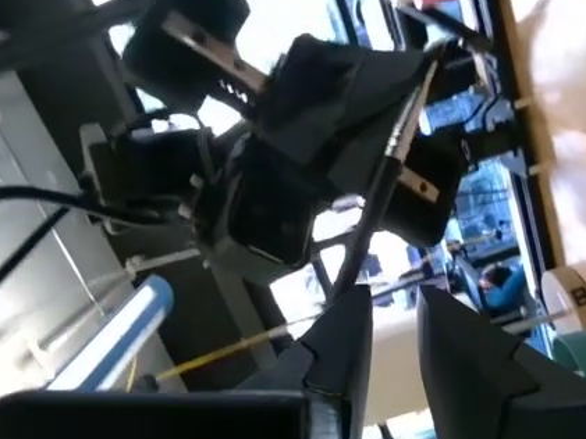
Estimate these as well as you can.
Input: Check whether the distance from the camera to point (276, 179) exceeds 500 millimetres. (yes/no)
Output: no
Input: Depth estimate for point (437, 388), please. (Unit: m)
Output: about 0.082 metres
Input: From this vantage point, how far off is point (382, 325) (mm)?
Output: about 692 millimetres
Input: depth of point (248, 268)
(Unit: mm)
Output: about 234 millimetres
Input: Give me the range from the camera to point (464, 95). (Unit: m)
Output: about 1.057 metres
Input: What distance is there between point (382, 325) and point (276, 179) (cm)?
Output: about 51.0 centimetres
